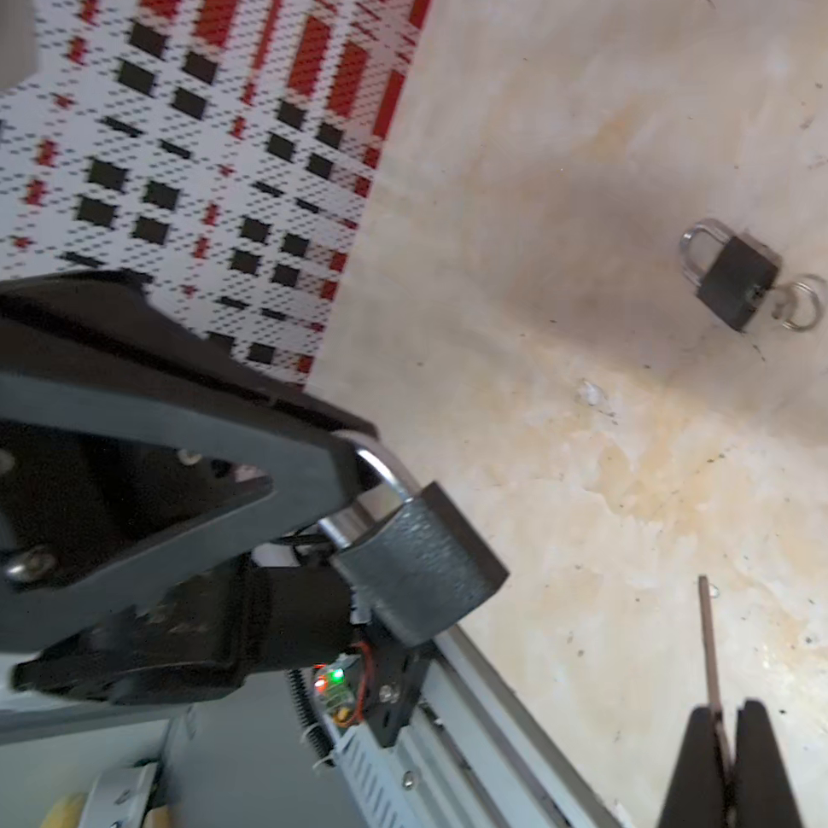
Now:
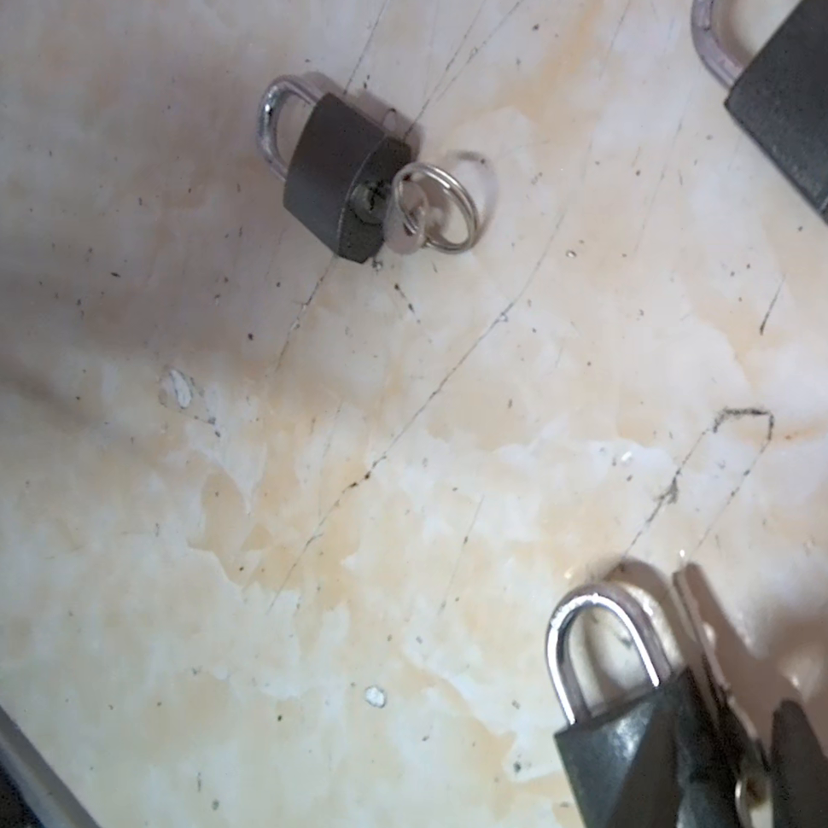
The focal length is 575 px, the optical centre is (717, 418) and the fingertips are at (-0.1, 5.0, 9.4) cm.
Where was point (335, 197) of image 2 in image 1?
[735, 295]
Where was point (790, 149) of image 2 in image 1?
out of view
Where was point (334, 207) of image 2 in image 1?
[733, 300]
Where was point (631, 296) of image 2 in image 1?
out of view
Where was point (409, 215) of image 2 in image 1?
[778, 307]
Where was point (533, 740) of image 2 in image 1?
[821, 624]
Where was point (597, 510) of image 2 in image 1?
out of view
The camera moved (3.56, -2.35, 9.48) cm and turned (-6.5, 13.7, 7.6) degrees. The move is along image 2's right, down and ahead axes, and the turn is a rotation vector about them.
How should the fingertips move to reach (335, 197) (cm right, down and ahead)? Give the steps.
Same point in image 1: (735, 295)
Lens distortion: small
Without the rotation = (735, 295) rotated by (6.5, -13.7, -7.6) degrees = (572, 229)
Shift in x = 572 - 335 = 237 px
Pixels from centre = 572 - 717 = -145 px
Depth = (focal length × move right - pixels from centre × move ahead) / shift = (575 × 3.56 - (-145) × 9.48) / 237 = (2047 - (-1374.6)) / 237 = 3421.6 / 237 = 14.4 cm
Right of the camera ≈ -9.6 cm
Down from the camera ≈ -5.2 cm
Offset = (right, down, depth) - fingertips = (-9.6, -5.2, 14.4) - (-0.1, 5.0, 9.4) = (-9.5, -10.2, 5.0) cm
Between the fingers? no
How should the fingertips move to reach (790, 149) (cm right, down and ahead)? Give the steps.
Same point in image 1: out of view, so can't triangulate
Depth ≈ 9.7 cm
Right of the camera ≈ 1.2 cm
Down from the camera ≈ -4.2 cm
Offset = (right, down, depth) - fingertips = (1.2, -4.2, 9.7) - (-0.1, 5.0, 9.4) = (1.3, -9.2, 0.3) cm
Between the fingers? no
